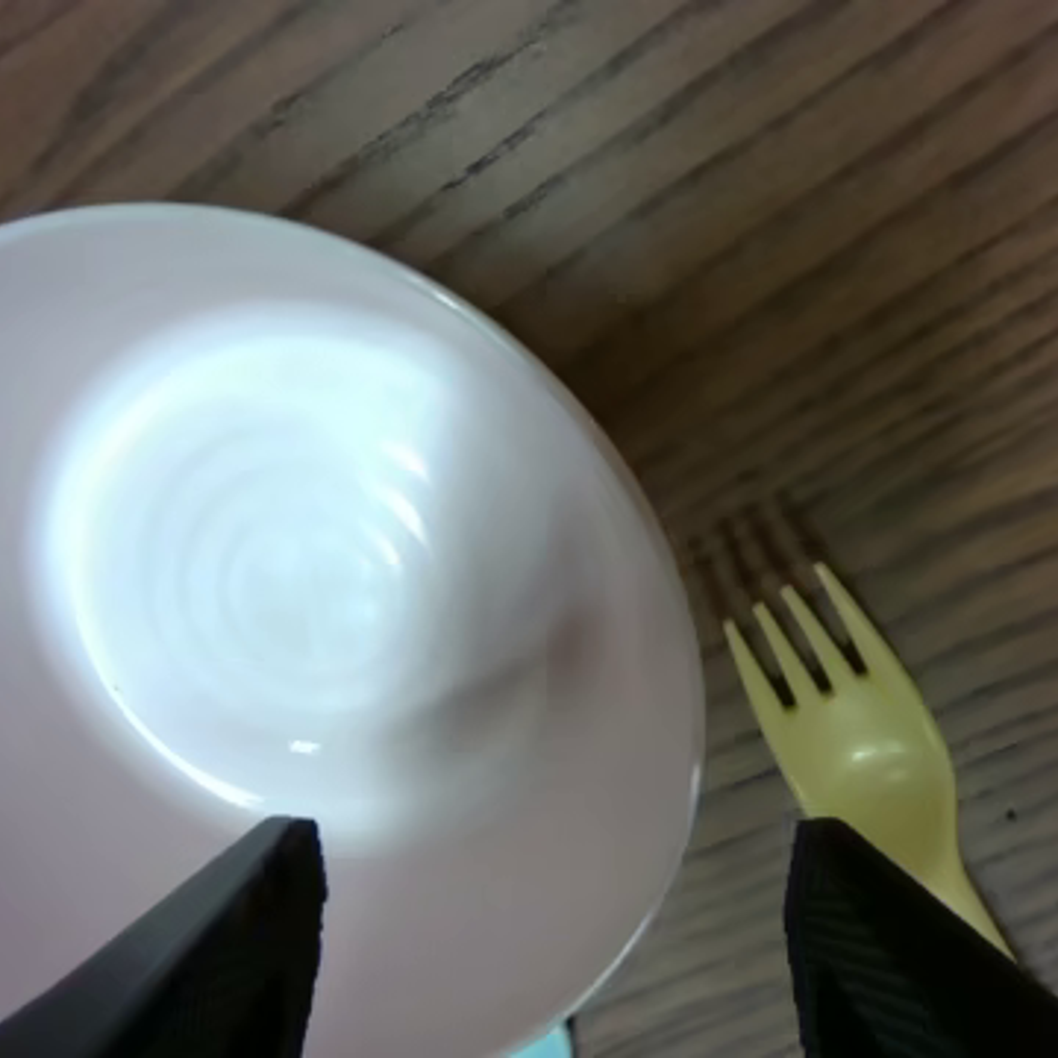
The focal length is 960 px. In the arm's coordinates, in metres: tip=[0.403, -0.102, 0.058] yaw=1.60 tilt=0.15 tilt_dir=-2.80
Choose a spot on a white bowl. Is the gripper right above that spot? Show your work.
White bowl: at (204, 559)
Spot straight below the gripper: (555, 655)
Offset right in the image ~ -0.057 m
Offset up in the image ~ 0.012 m
Image right, in the arm's axes = (cos(yaw), sin(yaw)) = (cos(1.60), sin(1.60)) = (-0.029, 1.000)
Image up, in the arm's axes = (-sin(yaw), cos(yaw)) = (-1.000, -0.029)
Move = offset right * image right + offset up * image up = -0.057 * (-0.029, 1.000) + 0.012 * (-1.000, -0.029) = (-0.010, -0.057) m
New position = tip + move = (0.403, -0.102) + (-0.010, -0.057) = (0.393, -0.159) m
Length of the move = sqrt((-0.010)**2 + (-0.057)**2) = 0.058 m
Lined up (within 0.02 m)? 0.058 >= 0.02, so no
